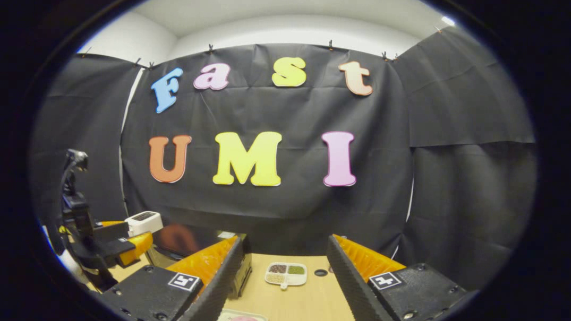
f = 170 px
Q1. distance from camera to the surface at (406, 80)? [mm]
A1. 719 millimetres

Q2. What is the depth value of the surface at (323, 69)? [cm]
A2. 87.4 centimetres

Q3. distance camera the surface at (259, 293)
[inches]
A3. 15.6 inches

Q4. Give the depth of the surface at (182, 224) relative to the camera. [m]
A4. 0.570 metres

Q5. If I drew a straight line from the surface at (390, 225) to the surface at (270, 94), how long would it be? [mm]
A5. 1043 millimetres

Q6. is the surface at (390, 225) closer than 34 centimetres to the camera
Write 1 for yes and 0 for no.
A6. 0

